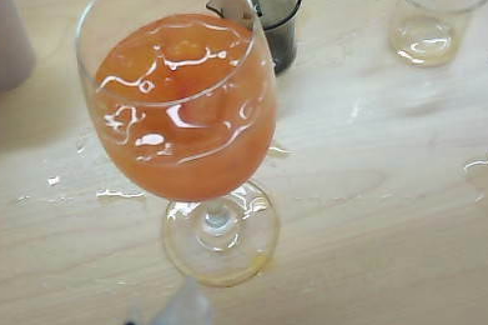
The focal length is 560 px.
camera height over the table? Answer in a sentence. It's 35.2 cm up.
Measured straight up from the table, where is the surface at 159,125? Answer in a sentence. Its height is 18.0 cm.
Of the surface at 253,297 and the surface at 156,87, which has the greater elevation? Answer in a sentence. It's the surface at 156,87.
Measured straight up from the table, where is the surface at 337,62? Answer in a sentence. It's 0.0 cm up.
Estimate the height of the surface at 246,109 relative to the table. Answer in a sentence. It's 17.0 cm up.
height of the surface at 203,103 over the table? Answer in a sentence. It's 18.5 cm up.
